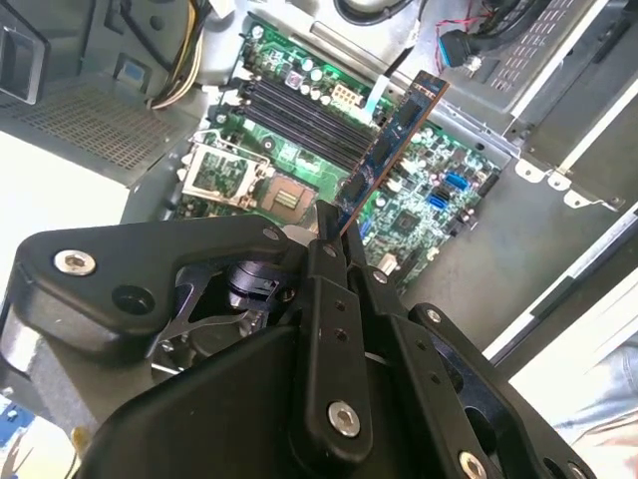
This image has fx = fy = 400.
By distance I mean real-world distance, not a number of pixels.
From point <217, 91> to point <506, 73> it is twenty-one centimetres.
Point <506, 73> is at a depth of twenty-two centimetres.
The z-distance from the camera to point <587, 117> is twenty-nine centimetres.
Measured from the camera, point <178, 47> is thirty-one centimetres away.
